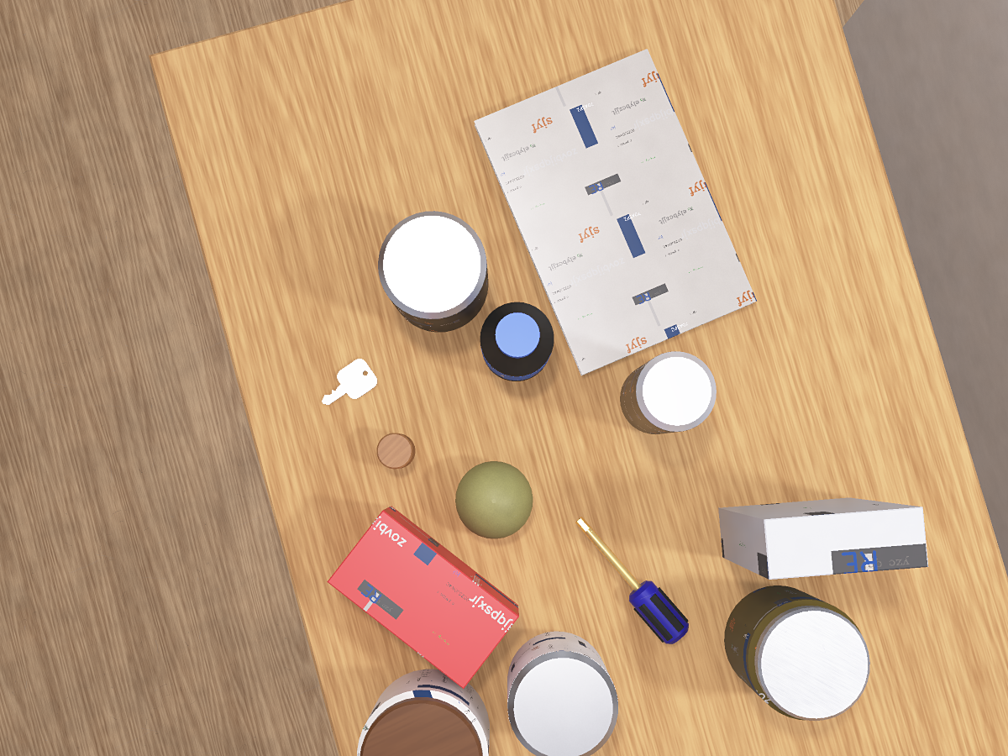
Between the bottle at pixel (517, 341) and the jar at pixel (797, 653), what's the distance?
Answer: About 27.7 centimeters apart.
Estimate the distance that separates the ball at pixel (494, 500) and the box at pixel (425, 595).
Answer: ~8.3 centimeters
At what distance from the camera does the bottle at pixel (517, 341) appear?
Answer: I'd estimate 92.5 centimeters.
Determine whether the jar at pixel (797, 653) or pixel (342, 143) is closer to the camera.
Answer: The closer one is the jar at pixel (797, 653).
If I'm looking through this camera, how far away is the box at pixel (425, 595)?
Answer: Maybe 94.9 centimeters.
Estimate the camera's range to pixel (801, 165).
Answer: 104.2 centimeters or so.
